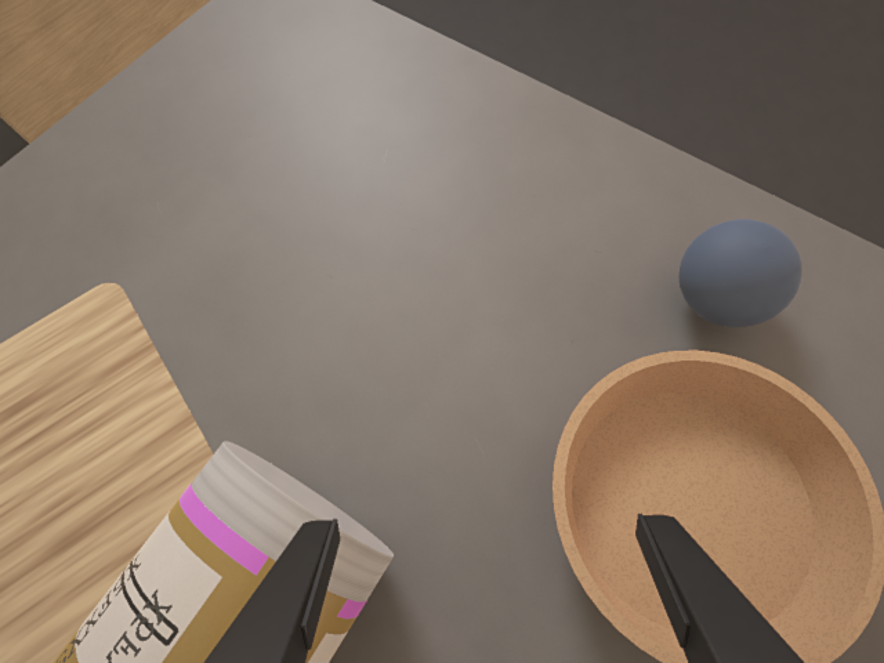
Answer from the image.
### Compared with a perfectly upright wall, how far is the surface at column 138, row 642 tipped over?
81 degrees.

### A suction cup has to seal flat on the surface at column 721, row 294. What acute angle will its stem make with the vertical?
63 degrees.

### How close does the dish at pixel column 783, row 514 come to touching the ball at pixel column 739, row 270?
2cm.

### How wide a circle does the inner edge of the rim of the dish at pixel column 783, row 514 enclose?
10cm.

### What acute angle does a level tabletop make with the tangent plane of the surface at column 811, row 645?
78 degrees.

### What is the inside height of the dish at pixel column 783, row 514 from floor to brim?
2cm.

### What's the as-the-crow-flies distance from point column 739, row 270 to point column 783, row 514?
9cm.

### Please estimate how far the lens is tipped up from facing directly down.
23 degrees.

